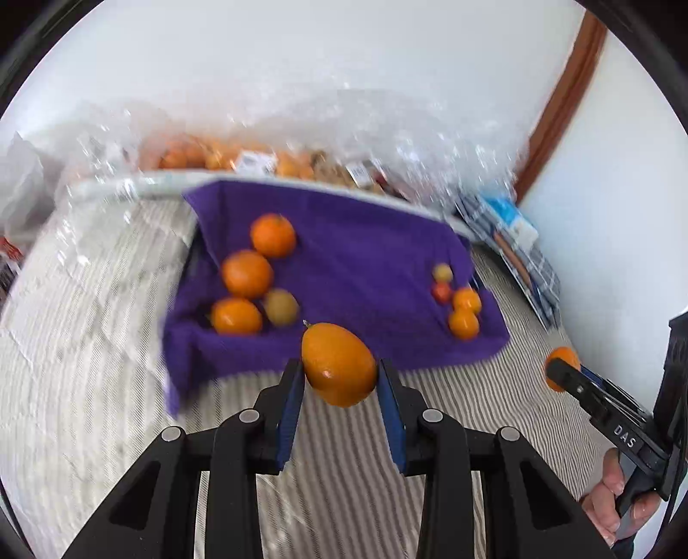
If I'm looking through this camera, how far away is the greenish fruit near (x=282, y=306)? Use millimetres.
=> Its depth is about 200 mm.
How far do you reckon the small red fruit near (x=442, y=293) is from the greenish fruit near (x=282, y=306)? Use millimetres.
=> My estimate is 178 mm.
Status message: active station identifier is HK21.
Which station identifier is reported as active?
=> The active station identifier is HK21.
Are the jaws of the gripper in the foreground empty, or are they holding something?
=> The foreground gripper's jaws are holding an orange-coloured fruit.
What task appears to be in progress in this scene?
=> Fruits appear to be being picked up and sorted into groups on a purple cloth using grippers.
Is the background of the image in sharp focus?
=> No, the background appears soft and somewhat blurred.
